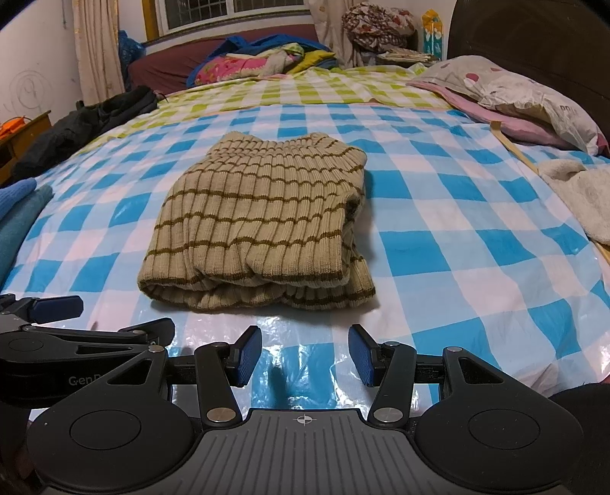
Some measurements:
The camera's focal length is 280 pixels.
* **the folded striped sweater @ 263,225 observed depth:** 20.8 cm
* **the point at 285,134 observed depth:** 48.5 cm
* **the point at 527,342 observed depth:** 16.1 cm
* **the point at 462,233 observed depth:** 26.5 cm
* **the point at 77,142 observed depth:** 68.4 cm
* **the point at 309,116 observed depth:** 56.7 cm
